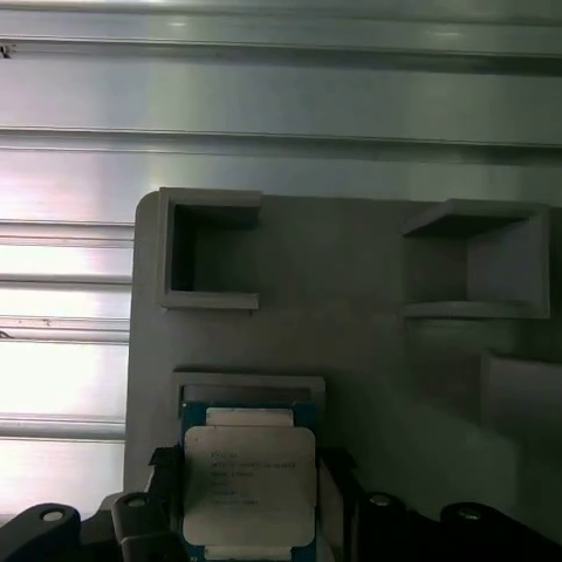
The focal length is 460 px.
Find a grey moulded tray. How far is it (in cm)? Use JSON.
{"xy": [475, 254], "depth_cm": 18.2}
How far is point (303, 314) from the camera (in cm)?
18.6
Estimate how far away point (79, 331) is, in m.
0.19
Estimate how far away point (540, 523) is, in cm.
18.2
